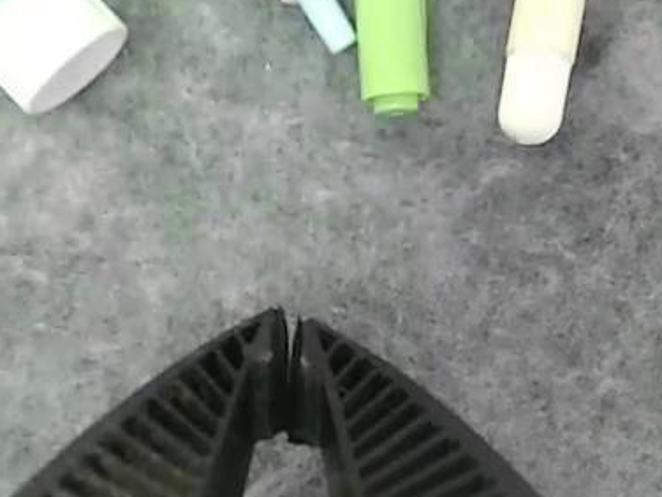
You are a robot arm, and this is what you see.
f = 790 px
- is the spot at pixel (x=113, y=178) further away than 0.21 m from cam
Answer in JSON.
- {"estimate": false}
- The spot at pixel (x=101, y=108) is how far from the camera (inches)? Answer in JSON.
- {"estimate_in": 5.2}
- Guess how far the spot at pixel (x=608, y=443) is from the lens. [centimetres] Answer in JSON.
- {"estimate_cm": 14.5}
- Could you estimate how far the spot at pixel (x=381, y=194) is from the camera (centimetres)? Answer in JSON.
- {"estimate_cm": 13.9}
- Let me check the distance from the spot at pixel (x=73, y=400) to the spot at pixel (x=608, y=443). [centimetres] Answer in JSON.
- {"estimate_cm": 9.4}
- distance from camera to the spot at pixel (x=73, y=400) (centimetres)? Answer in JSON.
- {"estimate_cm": 13.1}
